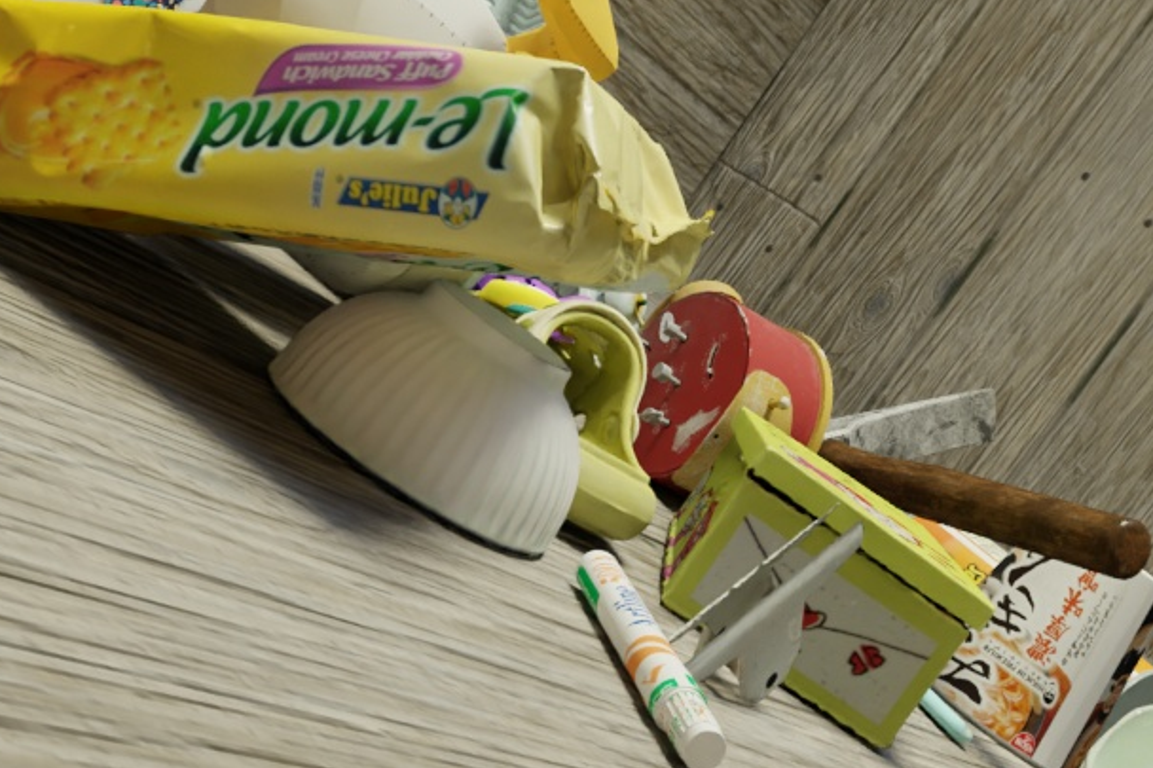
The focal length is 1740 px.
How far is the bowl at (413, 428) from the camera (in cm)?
62.7
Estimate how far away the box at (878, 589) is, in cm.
80.7
